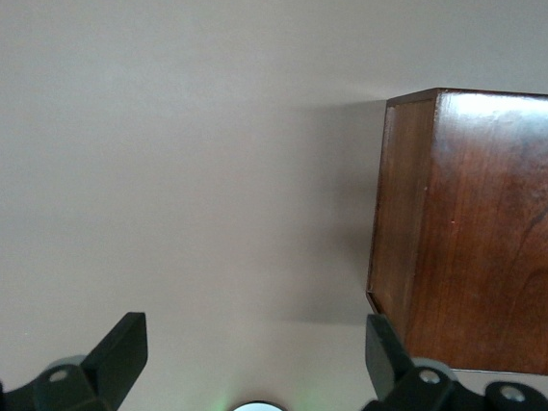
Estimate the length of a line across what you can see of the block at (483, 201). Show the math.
Actual size ≈ 34.0 cm
Opposite edges: (473, 369), (491, 91)
Apparent size = √((491 − 473)² + (369 − 91)²) = 279 px
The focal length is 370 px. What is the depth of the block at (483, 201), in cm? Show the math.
Depth = focal length × actual size / apparent size = 370 × 34.0 / 279 = 45.1 cm
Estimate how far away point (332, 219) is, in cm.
65.4
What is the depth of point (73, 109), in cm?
62.5
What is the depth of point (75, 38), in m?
0.605
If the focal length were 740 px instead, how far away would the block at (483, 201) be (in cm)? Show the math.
Depth = focal length × actual size / apparent size = 740 × 34.0 / 279 = 90.2 cm
